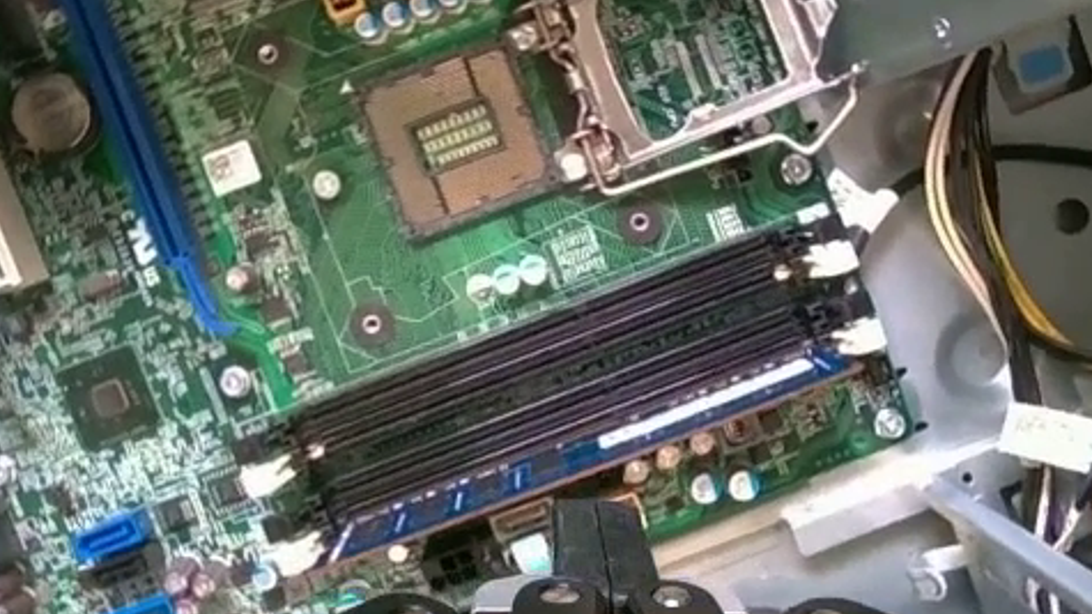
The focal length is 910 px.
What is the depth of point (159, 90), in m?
0.235
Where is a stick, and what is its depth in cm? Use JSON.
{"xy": [578, 449], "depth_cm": 21.9}
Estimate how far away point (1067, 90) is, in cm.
24.8
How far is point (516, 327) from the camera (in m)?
0.232
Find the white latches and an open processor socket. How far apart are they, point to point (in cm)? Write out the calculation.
White latches: pixel (835, 256), depth ≈ 22.0 cm
Open processor socket: pixel (465, 136), depth ≈ 23.5 cm
Gap across the image ≈ 9.6 cm
Depth gap = 23.5 - 22.0 = 1.5 cm
Distance = √(gap across the image² + depth gap²) = √(9.6² + 1.5²) = 9.7 cm
